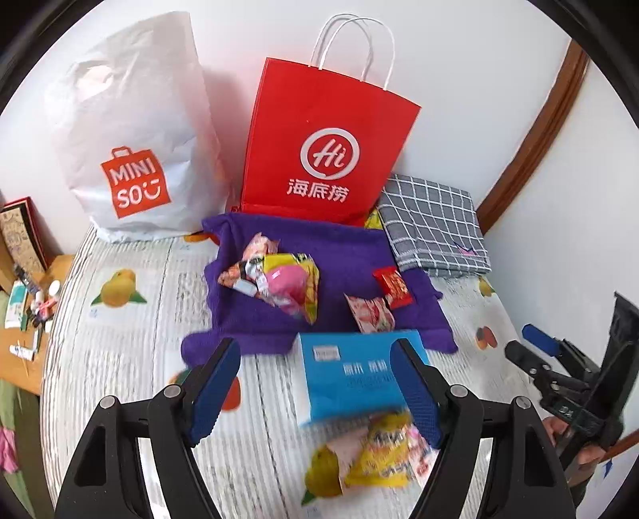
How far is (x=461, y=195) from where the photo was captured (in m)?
0.54

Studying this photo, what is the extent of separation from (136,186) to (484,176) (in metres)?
0.79

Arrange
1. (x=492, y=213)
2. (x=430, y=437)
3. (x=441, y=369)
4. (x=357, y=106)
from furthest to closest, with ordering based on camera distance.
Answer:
(x=492, y=213) > (x=441, y=369) > (x=357, y=106) > (x=430, y=437)

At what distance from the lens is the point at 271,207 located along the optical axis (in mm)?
374

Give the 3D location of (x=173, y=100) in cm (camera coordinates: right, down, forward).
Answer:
(-14.6, -18.3, 17.1)

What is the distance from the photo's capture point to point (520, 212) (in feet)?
1.69

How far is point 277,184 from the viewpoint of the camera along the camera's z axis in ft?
1.12

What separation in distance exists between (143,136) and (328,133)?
0.23 metres

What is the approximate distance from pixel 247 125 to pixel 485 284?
2.080 feet

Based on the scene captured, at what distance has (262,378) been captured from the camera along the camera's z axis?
254mm

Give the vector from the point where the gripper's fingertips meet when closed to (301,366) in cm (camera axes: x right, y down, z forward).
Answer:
(-1.3, 5.1, 9.6)

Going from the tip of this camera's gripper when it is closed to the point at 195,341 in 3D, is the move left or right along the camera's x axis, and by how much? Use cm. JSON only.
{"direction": "left", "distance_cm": 12.4}

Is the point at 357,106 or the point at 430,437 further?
the point at 357,106

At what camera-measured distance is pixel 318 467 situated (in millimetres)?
203

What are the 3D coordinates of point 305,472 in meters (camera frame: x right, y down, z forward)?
(-0.010, 0.203, 0.196)

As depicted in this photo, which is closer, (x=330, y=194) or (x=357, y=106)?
(x=357, y=106)

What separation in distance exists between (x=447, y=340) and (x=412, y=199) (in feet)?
1.02

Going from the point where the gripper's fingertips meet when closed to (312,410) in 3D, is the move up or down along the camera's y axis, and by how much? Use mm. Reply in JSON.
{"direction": "down", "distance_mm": 83}

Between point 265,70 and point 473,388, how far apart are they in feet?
1.77

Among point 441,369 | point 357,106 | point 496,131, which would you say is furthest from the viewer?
point 496,131

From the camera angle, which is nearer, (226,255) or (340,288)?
(226,255)

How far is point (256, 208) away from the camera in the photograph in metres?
0.37

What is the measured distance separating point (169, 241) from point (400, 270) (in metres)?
0.38

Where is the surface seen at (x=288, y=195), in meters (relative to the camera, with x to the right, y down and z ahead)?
(-0.041, -0.126, 0.363)

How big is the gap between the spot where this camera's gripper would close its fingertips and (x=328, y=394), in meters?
0.11

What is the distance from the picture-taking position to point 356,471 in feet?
0.58

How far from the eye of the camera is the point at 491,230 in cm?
62.7
